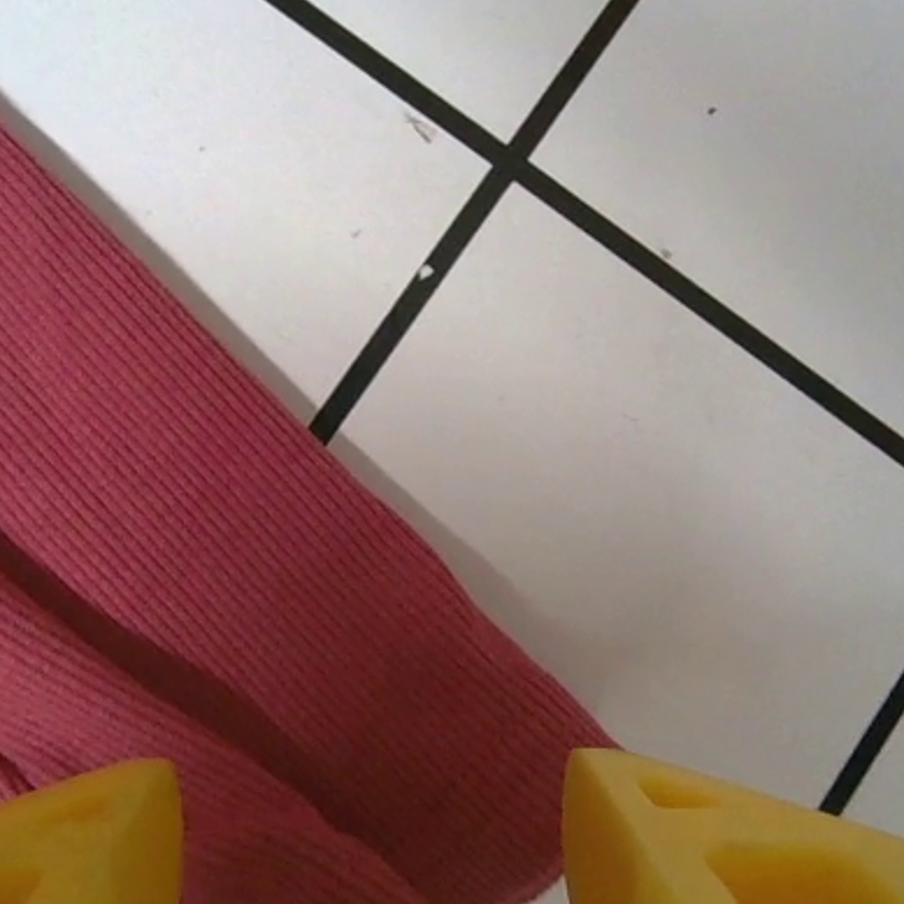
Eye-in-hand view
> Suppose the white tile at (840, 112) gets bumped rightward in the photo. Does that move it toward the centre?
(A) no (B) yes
(A) no
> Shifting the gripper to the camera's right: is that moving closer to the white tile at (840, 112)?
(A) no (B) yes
(B) yes
